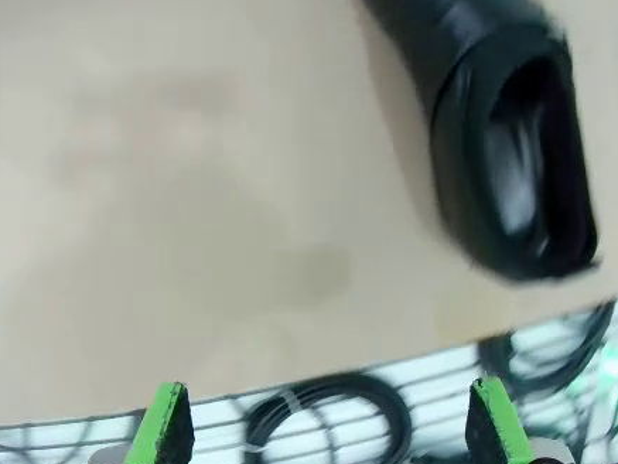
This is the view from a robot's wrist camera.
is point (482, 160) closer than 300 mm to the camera Yes
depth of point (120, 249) 277 mm
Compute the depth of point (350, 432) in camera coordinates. 503 mm
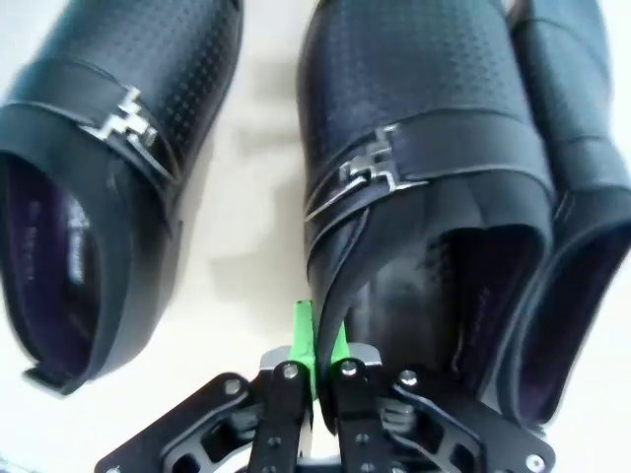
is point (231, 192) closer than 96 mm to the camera No
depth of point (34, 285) 131 mm
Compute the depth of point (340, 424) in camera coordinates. 82 mm
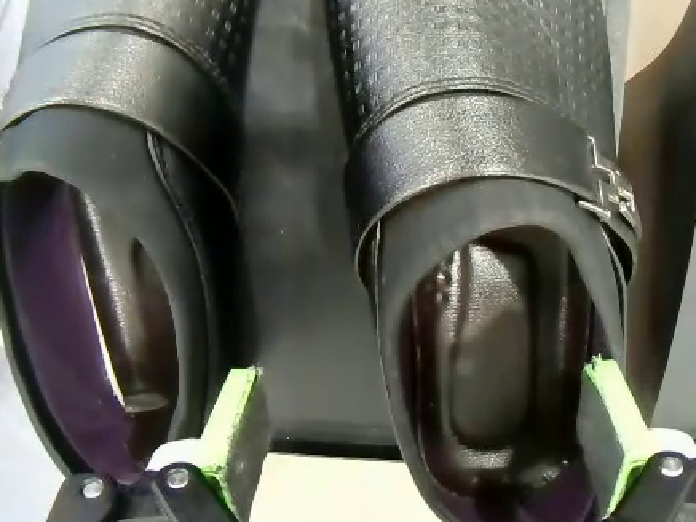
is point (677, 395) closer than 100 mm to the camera No
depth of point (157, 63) 131 mm
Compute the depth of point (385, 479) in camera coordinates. 309 mm
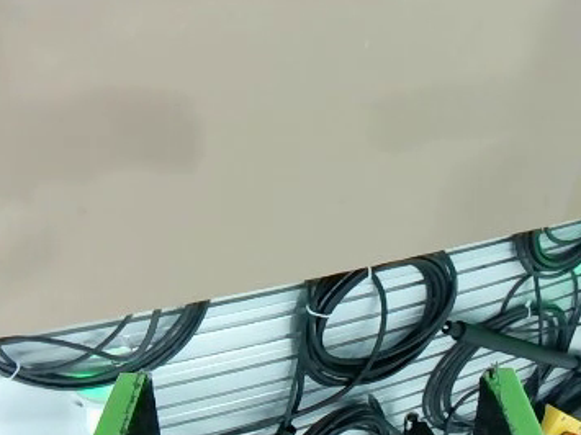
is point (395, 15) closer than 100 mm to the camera No
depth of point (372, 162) 327 mm
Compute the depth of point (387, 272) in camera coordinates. 580 mm
